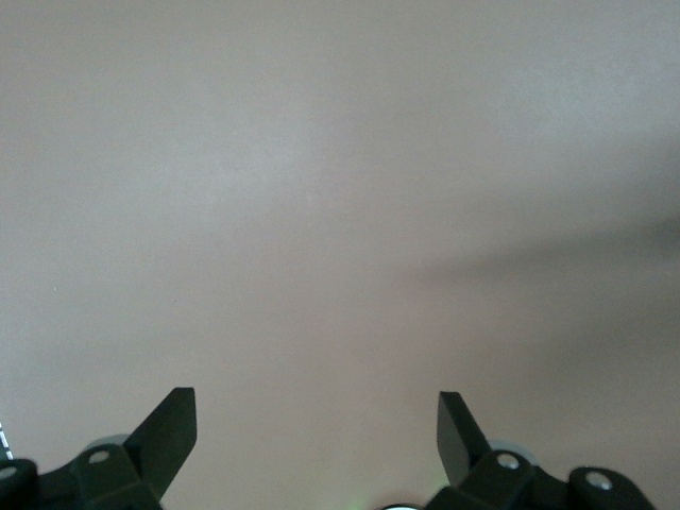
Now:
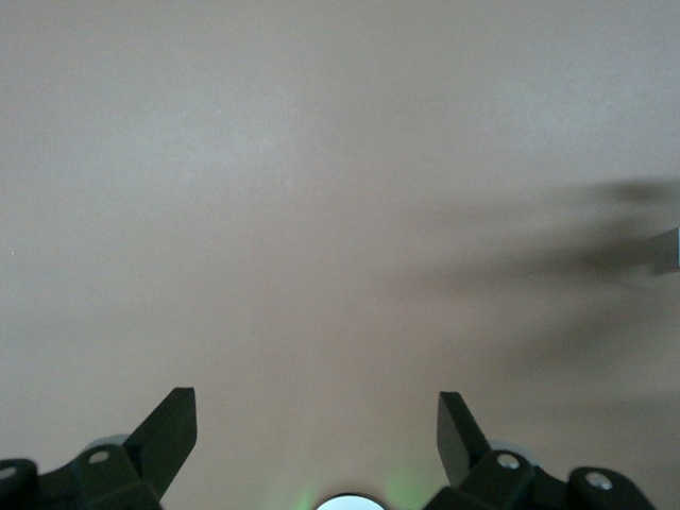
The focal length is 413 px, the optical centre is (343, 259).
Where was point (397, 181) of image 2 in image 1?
[419, 183]
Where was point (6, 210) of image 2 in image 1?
[47, 250]
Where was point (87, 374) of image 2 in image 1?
[133, 400]
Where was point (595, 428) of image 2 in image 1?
[655, 422]
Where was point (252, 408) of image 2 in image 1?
[294, 423]
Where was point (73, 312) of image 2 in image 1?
[115, 342]
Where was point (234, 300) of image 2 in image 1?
[266, 317]
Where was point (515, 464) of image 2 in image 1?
on the gripper
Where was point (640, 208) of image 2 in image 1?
out of view
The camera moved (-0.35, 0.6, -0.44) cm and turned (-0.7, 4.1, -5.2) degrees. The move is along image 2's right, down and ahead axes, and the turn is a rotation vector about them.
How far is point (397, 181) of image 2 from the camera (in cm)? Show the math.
In image 1: (419, 183)
Lens distortion: small
Without the rotation = (419, 183) rotated by (0.7, -4.1, 5.2) degrees = (396, 184)
Disparity in y = 184 − 181 = 3 px, too small to triangulate
Estimated depth ≈ 58.8 cm
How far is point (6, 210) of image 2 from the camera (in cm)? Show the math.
In image 1: (47, 250)
Lens distortion: small
Without the rotation = (47, 250) rotated by (0.7, -4.1, 5.2) degrees = (2, 215)
Disparity in y = 215 − 210 = 5 px, too small to triangulate
Estimated depth ≈ 60.8 cm
